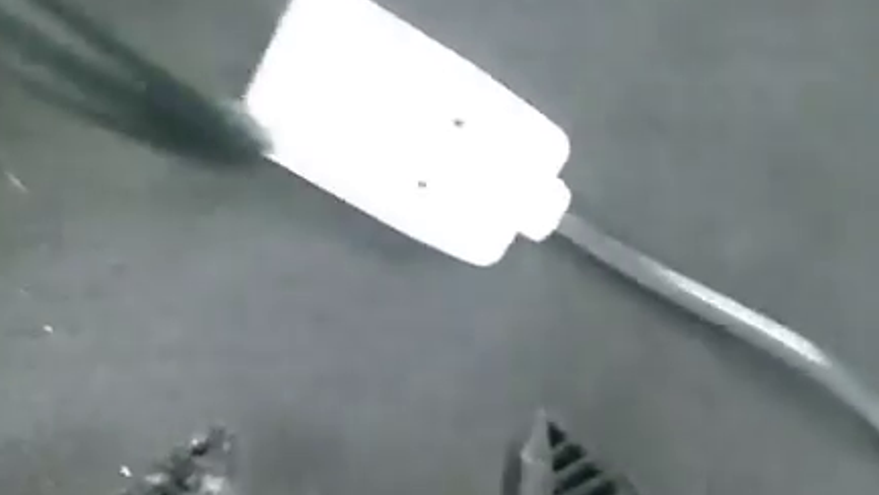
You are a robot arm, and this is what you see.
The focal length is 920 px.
[request] How long is the white connector at x=370, y=108 in reality? Round it. Reply in plain English.
[reply] My estimate is 6 centimetres.
[request] From this photo, how wide is the white connector at x=370, y=108? Round it. Reply in plain English.
[reply] Close to 3 centimetres.
